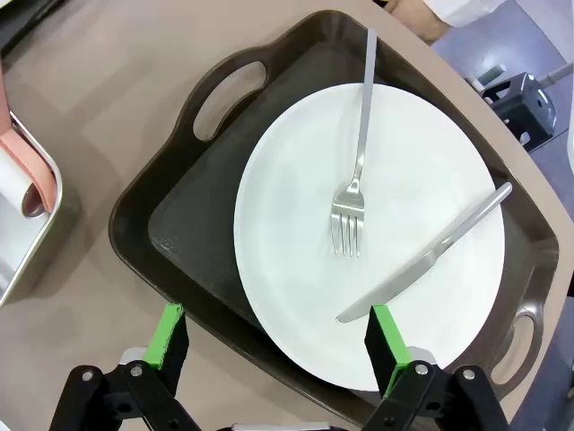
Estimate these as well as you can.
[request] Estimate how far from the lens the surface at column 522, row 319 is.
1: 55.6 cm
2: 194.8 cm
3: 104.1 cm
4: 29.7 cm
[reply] 4
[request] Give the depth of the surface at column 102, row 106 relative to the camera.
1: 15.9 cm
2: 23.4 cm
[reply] 2
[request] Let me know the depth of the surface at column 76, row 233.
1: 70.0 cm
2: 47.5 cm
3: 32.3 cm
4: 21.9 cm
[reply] 4
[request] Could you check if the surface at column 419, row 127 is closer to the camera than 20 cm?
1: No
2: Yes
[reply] 1
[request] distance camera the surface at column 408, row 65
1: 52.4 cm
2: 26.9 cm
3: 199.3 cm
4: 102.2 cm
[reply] 2
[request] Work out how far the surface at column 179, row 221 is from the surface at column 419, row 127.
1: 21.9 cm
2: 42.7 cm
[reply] 1
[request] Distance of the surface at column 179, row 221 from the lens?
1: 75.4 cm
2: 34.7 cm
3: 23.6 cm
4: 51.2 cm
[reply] 3
